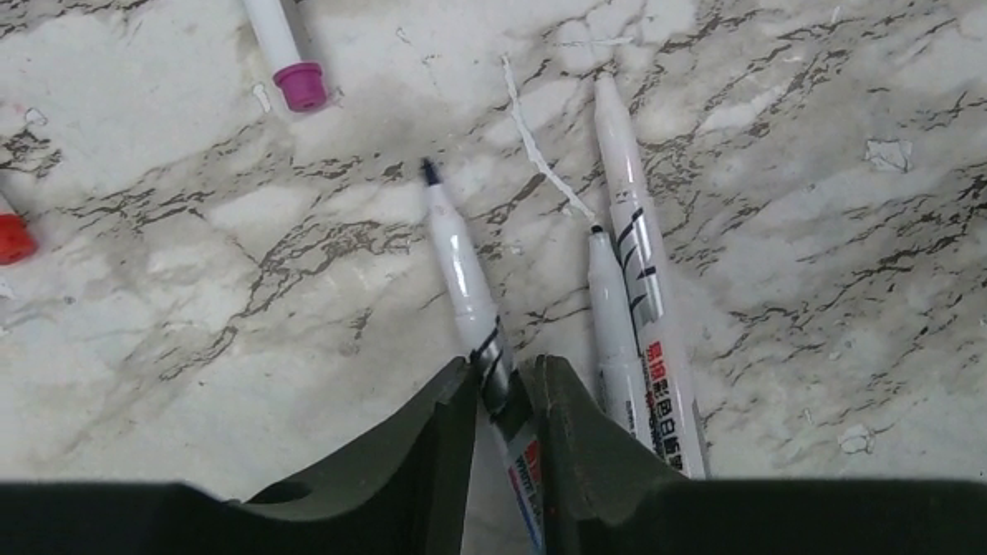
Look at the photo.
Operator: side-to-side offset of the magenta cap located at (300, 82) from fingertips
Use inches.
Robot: Left: 1.7 inches
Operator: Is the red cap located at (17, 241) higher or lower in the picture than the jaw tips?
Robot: Higher
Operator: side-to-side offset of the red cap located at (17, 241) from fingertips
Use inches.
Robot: Left: 4.2 inches
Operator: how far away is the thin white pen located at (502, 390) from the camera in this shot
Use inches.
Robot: 5.7 inches
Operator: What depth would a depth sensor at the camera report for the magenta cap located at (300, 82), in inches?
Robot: 5.5 inches
